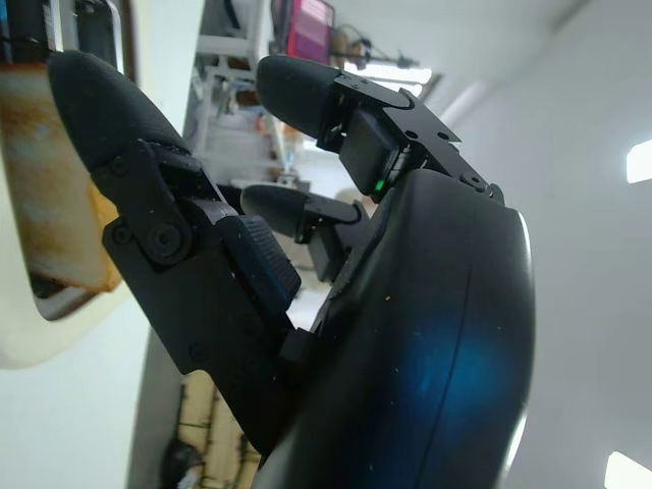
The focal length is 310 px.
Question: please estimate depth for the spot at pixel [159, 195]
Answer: Roughly 0.2 ft.

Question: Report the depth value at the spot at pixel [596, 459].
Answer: Roughly 5.9 ft.

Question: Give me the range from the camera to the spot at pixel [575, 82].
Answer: Roughly 7.3 ft.

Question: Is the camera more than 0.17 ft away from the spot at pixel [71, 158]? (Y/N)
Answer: Y.

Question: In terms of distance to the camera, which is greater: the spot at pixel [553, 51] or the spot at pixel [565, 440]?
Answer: The spot at pixel [553, 51].

